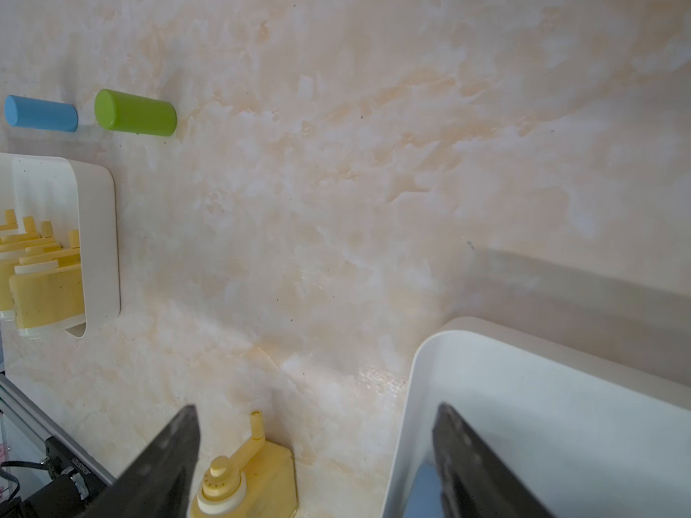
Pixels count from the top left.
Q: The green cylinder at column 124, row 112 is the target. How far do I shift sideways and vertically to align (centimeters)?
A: left by 15.5 centimeters / up by 5.6 centimeters
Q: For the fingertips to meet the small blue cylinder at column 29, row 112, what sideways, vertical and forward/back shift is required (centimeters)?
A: left by 30.2 centimeters / up by 4.7 centimeters / forward by 29.8 centimeters
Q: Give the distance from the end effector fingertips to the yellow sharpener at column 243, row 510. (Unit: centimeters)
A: 19.3 centimeters
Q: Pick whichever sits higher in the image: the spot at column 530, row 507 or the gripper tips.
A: the gripper tips
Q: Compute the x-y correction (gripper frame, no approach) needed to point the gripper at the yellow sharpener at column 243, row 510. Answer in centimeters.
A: left by 5.2 centimeters / down by 17.4 centimeters
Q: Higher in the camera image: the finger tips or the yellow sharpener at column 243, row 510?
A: the finger tips
